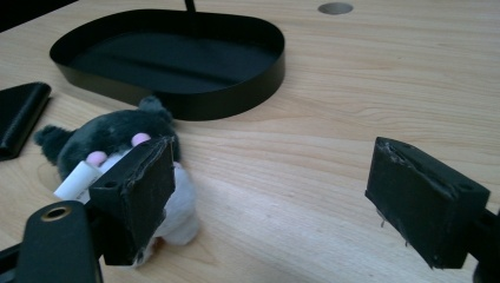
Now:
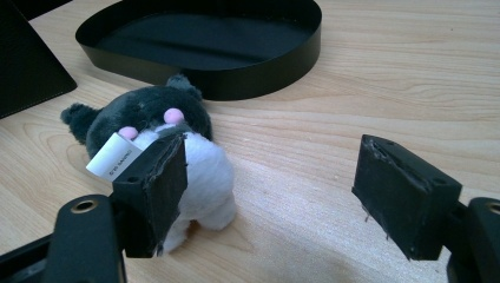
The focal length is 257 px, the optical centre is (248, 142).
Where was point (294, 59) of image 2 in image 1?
[258, 84]
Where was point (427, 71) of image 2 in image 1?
[376, 95]
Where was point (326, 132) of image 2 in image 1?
[285, 152]
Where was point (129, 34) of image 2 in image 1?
[104, 52]
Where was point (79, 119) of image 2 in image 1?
[51, 141]
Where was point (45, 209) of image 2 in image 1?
[14, 229]
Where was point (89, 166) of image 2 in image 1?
[57, 192]
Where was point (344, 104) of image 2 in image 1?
[304, 125]
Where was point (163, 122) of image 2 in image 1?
[131, 146]
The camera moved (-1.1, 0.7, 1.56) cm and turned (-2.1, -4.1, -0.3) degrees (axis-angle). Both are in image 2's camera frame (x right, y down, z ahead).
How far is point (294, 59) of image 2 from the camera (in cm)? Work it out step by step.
Same point in image 1: (258, 84)
Lens distortion: small
With the camera's turn undone = (258, 84) rotated by (2.1, 4.1, 0.3) degrees = (277, 74)
Disparity in x = 277 - 294 = -17 px
Pixels from centre = 277 - 248 = 29 px
Depth = (focal length * move right - pixels from centre * move ahead) / disparity = (257 * (-1.1) - 29 * 1.56) / (-17) = (-282.7 - 45.24) / (-17) = -327.94 / (-17) = 19.3 cm
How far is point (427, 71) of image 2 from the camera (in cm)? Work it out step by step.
Same point in image 1: (376, 95)
Lens distortion: small
With the camera's turn undone = (376, 95) rotated by (2.1, 4.1, 0.3) degrees = (401, 84)
Disparity in x = 401 - 427 = -26 px
Pixels from centre = 401 - 248 = 153 px
Depth = (focal length * move right - pixels from centre * move ahead) / disparity = (257 * (-1.1) - 153 * 1.56) / (-26) = (-282.7 - 238.68) / (-26) = -521.38 / (-26) = 20.1 cm
